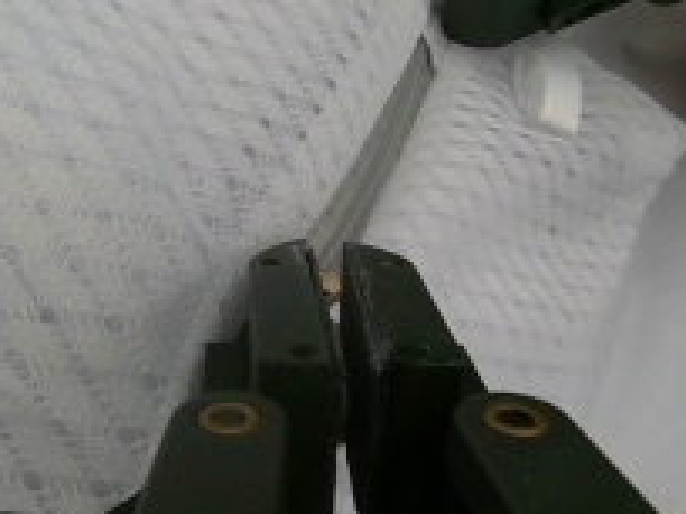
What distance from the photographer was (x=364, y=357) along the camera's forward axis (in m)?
0.09

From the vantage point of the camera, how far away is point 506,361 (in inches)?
6.04

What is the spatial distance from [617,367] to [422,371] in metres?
0.12

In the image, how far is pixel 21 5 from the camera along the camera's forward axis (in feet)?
0.37

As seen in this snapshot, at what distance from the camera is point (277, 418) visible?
7.2 cm

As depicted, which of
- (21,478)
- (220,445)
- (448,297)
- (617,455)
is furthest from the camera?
(617,455)

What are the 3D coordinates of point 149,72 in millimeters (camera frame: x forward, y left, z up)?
(124, 33, 32)

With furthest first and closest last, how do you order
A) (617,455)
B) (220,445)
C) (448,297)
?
(617,455)
(448,297)
(220,445)

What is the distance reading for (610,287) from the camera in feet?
0.61

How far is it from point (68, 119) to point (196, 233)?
2.7cm

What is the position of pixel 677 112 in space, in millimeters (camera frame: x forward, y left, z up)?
(232, -98, 42)

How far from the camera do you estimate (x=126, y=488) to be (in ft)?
0.34

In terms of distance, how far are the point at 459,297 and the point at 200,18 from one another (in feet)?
0.24

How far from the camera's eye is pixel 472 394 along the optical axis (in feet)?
0.27

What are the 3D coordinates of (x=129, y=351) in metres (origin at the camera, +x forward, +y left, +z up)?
(0.111, 0.033, -0.015)

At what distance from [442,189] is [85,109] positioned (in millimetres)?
72

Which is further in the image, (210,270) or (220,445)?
(210,270)

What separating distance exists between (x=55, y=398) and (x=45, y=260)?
0.068 feet

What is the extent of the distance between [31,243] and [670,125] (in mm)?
156

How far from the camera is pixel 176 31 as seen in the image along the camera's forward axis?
12.9 centimetres

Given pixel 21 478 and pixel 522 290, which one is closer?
pixel 21 478

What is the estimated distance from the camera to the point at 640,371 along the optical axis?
0.19 meters

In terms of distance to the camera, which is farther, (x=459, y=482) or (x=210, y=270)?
(x=210, y=270)
